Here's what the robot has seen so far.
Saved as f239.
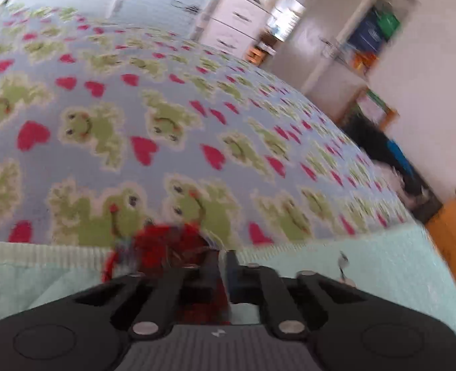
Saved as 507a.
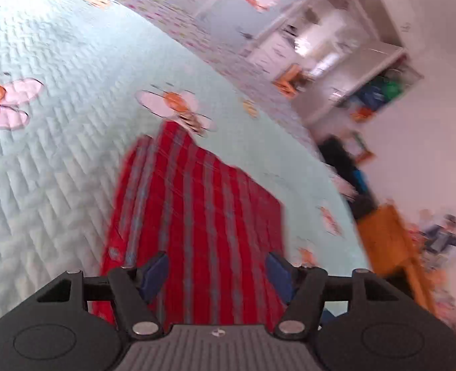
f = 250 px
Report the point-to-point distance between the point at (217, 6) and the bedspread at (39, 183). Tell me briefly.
Straight line: 223.8 cm.
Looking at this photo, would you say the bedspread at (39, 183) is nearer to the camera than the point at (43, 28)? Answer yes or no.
yes
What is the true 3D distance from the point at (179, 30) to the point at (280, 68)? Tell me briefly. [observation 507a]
Roughly 171.3 cm.
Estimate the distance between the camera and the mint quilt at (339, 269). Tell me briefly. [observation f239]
21.6 cm.
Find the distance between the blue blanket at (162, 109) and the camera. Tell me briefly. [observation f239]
About 26.8 cm from the camera.
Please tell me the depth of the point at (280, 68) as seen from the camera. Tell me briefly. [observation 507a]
The depth is 222.6 cm.
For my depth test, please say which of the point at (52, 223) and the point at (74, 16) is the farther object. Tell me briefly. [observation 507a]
Probably the point at (74, 16).
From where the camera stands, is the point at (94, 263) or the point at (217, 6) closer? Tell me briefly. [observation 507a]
the point at (94, 263)
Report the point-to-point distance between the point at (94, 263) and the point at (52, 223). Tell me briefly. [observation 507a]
~5.2 cm
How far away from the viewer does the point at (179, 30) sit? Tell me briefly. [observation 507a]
Maybe 77.0 cm.
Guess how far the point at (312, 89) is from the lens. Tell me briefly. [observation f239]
The point at (312, 89) sits about 216.9 cm away.
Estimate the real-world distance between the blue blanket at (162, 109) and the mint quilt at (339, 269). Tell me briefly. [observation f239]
Estimated: 25.3 cm.
